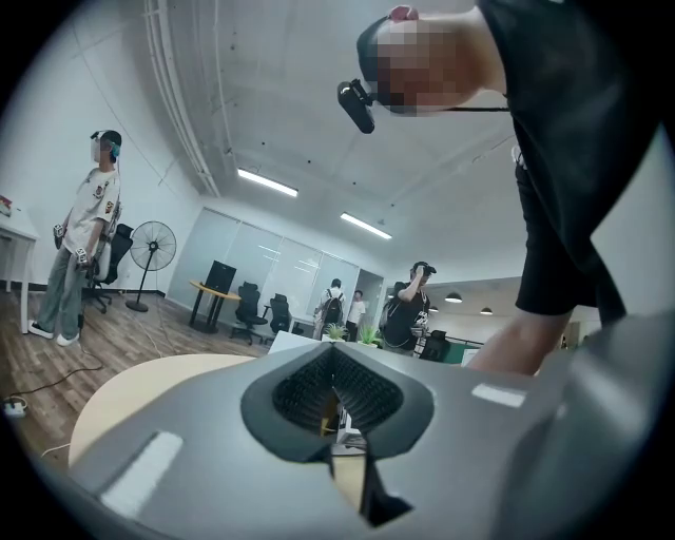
Identify the one closer to the camera: the surface at (x=258, y=216) or the surface at (x=333, y=151).
surface at (x=333, y=151)

Identify the one closer to the camera: the surface at (x=193, y=251) or the surface at (x=357, y=132).
surface at (x=357, y=132)

Identify the one closer to the camera: the surface at (x=331, y=133) or the surface at (x=475, y=315).
surface at (x=331, y=133)

How far does the surface at (x=463, y=297) lie from the point of view of this shot, in meters? Leave out the unit.
4.4

need distance the surface at (x=463, y=297) to the surface at (x=333, y=151)
Use meters. Leave out the unit.
5.7

